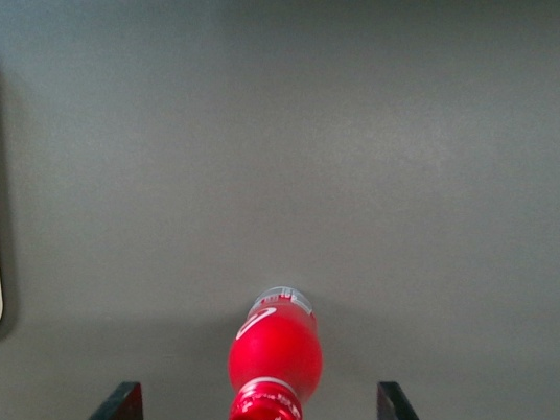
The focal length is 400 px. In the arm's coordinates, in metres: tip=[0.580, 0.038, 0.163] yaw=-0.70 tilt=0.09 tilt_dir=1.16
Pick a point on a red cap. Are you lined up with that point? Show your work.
Red cap: pixel (265, 413)
Where the gripper would land: (255, 389)
Gap right in the picture ≈ 0.006 m
Gap up in the picture ≈ -0.002 m
Picture right, in the arm's axes = (cos(yaw), sin(yaw)) = (cos(-0.70), sin(-0.70)) = (0.765, -0.644)
Picture up, in the arm's axes = (-sin(yaw), cos(yaw)) = (0.644, 0.765)
Move = gap right × picture right + gap up × picture up = 0.006 × (0.765, -0.644) + (-0.002) × (0.644, 0.765) = (0.003, -0.005) m
New position = tip + move = (0.580, 0.038) + (0.003, -0.005) = (0.583, 0.033) m
Distance to move = √(0.003² + (-0.005)²) = 0.006 m
Lined up (within 0.02 m)? 0.006 < 0.02, so yes
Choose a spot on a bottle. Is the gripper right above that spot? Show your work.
Bottle: pixel (274, 352)
Where the gripper would land: (255, 389)
Gap right in the picture ≈ 0.007 m
Gap up in the picture ≈ 0.006 m
Picture right, in the arm's axes = (cos(yaw), sin(yaw)) = (cos(-0.70), sin(-0.70)) = (0.765, -0.644)
Picture up, in the arm's axes = (-sin(yaw), cos(yaw)) = (0.644, 0.765)
Move = gap right × picture right + gap up × picture up = 0.007 × (0.765, -0.644) + 0.006 × (0.644, 0.765) = (0.009, 0.000) m
New position = tip + move = (0.580, 0.038) + (0.009, 0.000) = (0.589, 0.038) m
Distance to move = √(0.009² + 0.000²) = 0.009 m
Lined up (within 0.02 m)? 0.009 < 0.02, so yes
